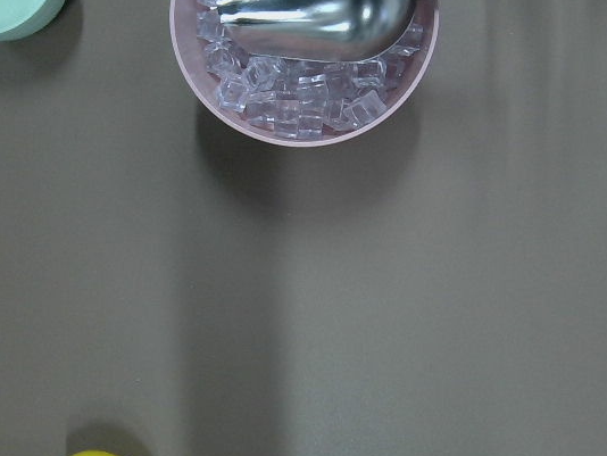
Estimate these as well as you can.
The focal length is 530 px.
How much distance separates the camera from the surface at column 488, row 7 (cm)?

46.6 centimeters

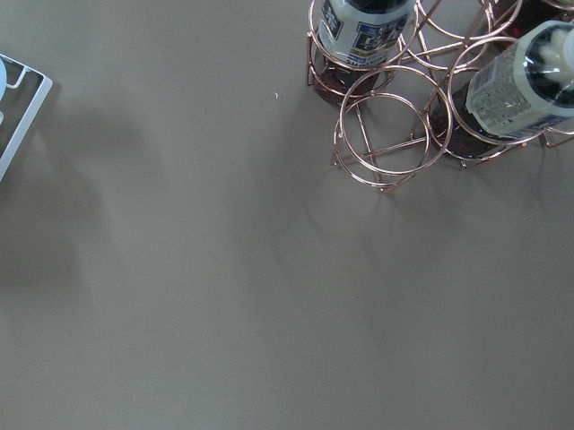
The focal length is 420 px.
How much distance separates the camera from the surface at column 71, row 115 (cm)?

44.8 centimeters

